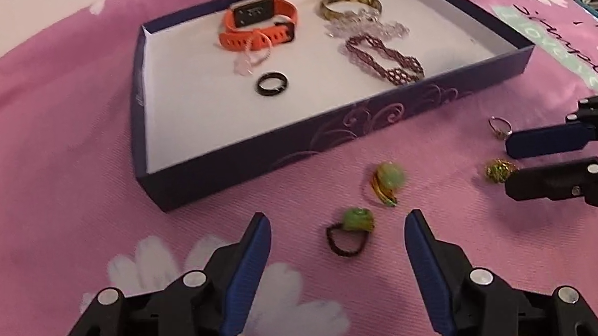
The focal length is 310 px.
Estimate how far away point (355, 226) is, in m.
0.139
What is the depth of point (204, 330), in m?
0.061
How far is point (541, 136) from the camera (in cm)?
16.1
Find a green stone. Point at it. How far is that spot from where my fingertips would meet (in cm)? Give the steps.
Where the fingertips would meet: pixel (336, 220), depth ≈ 13.1 cm
Green stone: pixel (357, 218), depth ≈ 13.9 cm
Ahead = object depth - fingertip depth = 13.9 - 13.1 = 0.8 cm
Right of the fingertips ≈ 1.0 cm
Down from the fingertips ≈ 0.1 cm
Straight-line distance = √(ahead² + right² + down²) = √(0.8² + 1.0² + 0.1²) = 1.3 cm
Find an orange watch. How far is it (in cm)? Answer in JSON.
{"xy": [264, 8], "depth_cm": 26.5}
